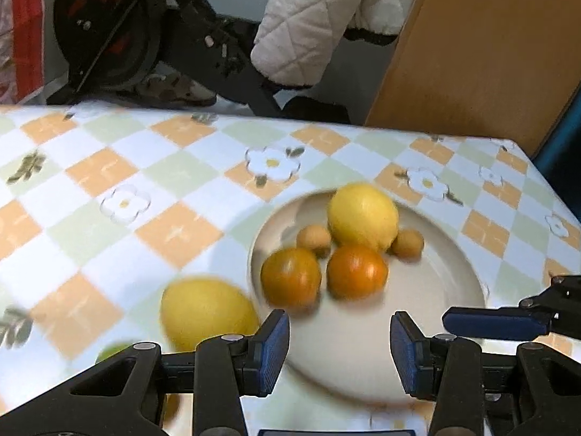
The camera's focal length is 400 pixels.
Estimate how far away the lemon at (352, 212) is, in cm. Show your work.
Actual size ≈ 5.9 cm
Edges: (327, 207), (399, 223)
Size in pixels = √((399 − 327)² + (223 − 207)²) = 74 px
Depth = focal length × actual size / size in pixels = 400 × 5.9 / 74 = 31.9 cm
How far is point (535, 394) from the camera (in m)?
0.07
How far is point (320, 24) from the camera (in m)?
0.69
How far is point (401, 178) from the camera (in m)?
0.45
